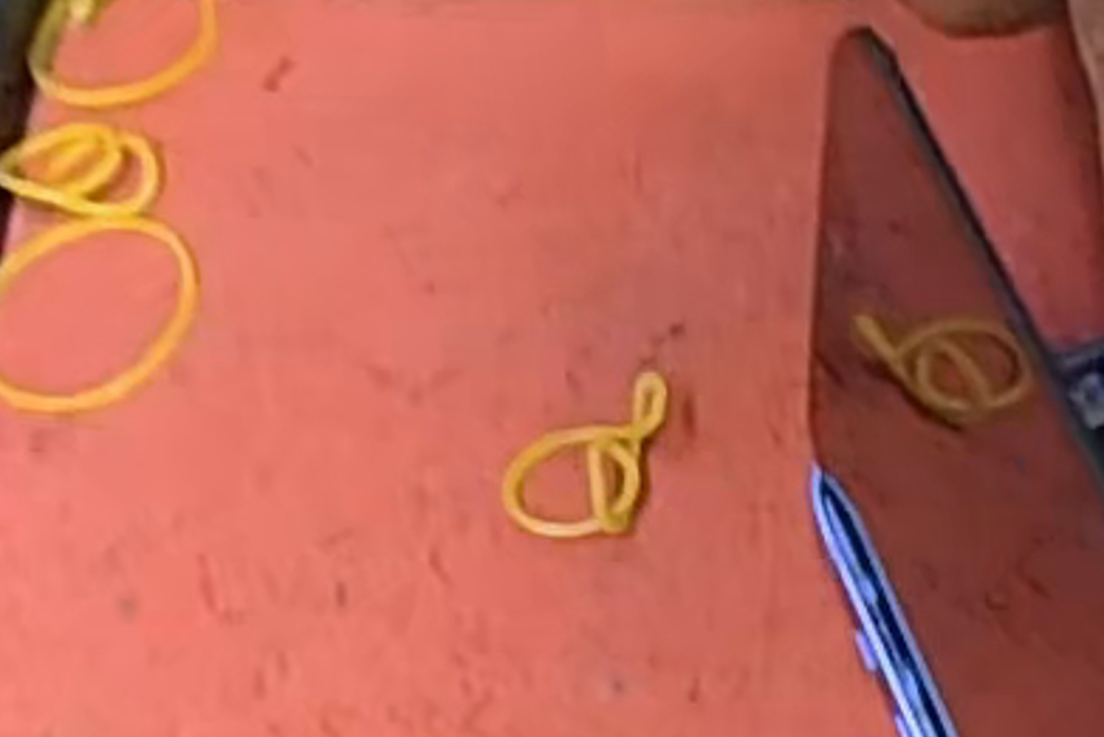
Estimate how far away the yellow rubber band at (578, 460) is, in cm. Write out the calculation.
Opposite edges: (502, 508), (673, 401)
Physical span: about 2.3 cm
Span in pixels = sqrt((673 - 502)^2 + (508 - 401)^2) = 202 px
Focal length: about 1840 px
Depth = focal length * physical span / span in pixels = 1840 * 2.3 / 202 = 21.0 cm
